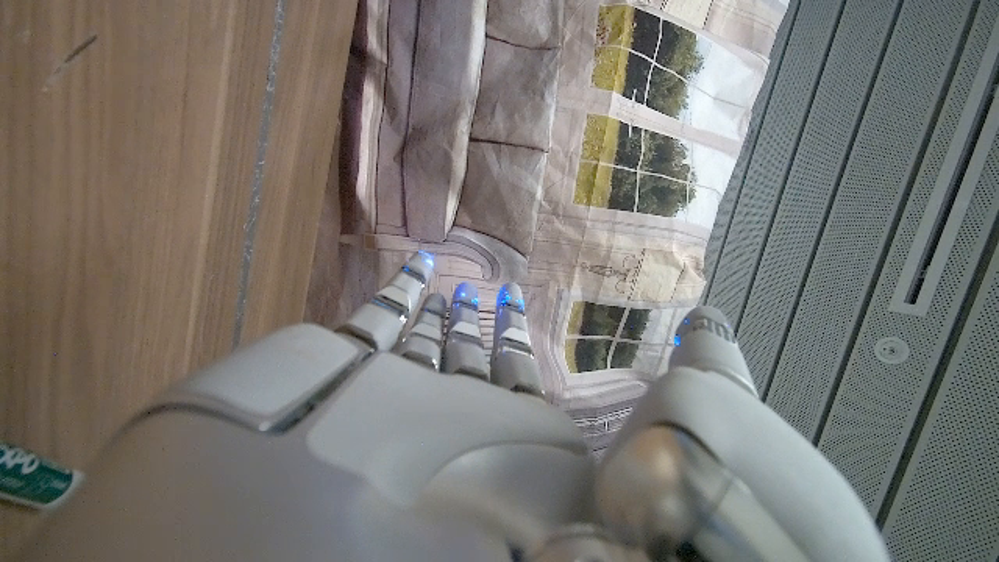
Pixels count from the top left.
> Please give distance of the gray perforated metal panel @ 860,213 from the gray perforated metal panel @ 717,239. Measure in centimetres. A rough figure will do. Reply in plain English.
The segment joining the gray perforated metal panel @ 860,213 and the gray perforated metal panel @ 717,239 has a length of 51 centimeters.
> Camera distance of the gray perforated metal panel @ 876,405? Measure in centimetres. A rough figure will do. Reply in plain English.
The gray perforated metal panel @ 876,405 has a depth from the camera of 102 centimeters.
